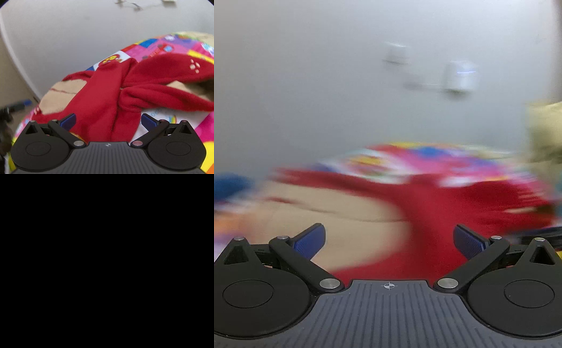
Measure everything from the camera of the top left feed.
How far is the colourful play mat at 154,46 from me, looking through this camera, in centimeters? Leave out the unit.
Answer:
39.8
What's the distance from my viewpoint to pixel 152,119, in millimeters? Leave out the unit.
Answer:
100
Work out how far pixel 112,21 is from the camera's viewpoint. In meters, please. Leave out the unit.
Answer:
0.680
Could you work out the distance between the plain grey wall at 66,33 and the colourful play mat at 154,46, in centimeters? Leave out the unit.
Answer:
79.2
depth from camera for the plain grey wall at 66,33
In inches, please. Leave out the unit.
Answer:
30.3
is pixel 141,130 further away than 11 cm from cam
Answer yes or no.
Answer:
Yes.
